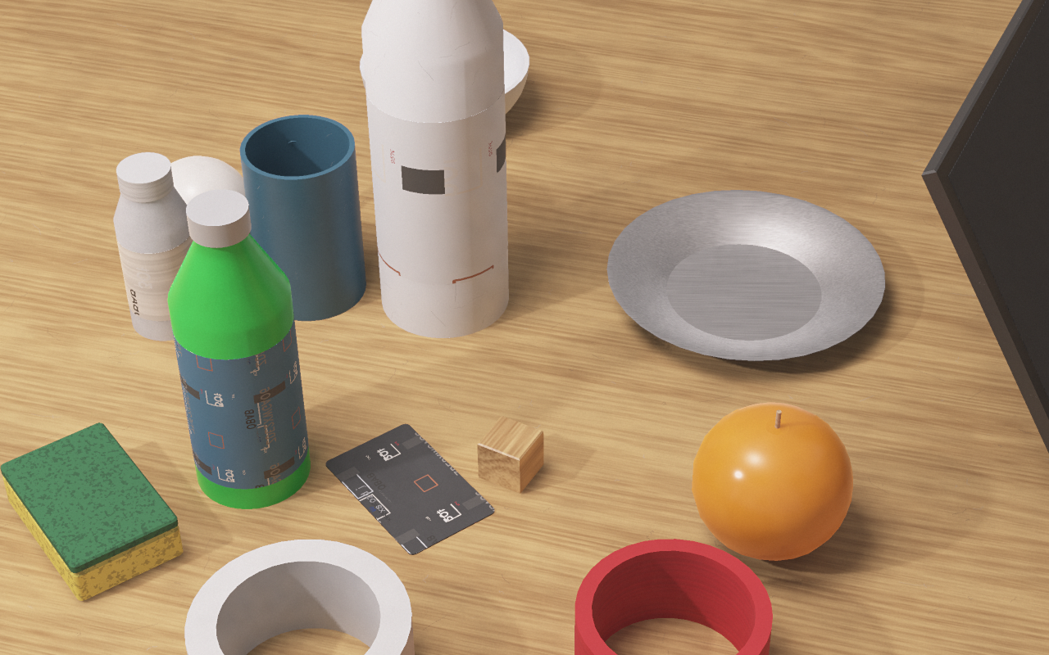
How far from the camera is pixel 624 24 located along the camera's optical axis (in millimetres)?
1390

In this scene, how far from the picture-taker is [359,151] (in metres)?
1.270

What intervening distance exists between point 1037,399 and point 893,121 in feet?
1.170

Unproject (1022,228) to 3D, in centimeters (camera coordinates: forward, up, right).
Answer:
(99.3, 5.1, 25.7)

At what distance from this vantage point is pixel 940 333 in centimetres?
112.0

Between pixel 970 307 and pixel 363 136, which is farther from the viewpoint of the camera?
pixel 363 136

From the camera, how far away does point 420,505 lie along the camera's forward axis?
3.329 ft

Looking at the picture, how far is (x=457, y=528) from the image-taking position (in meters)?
1.001

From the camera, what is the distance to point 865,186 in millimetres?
1233

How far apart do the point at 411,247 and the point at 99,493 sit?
0.733 feet

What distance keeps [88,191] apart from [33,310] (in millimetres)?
121

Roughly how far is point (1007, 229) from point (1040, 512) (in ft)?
0.497

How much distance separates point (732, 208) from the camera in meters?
1.192

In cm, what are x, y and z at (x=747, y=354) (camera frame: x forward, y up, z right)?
(108.0, -1.5, 12.5)

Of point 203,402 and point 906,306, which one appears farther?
point 906,306

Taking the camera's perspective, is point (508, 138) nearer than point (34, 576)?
No

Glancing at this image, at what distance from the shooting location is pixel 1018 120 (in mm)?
1009

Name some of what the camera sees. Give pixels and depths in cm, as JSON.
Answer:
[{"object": "mug", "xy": [307, 210], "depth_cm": 108.4}, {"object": "bottle", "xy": [238, 359], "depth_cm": 94.9}]
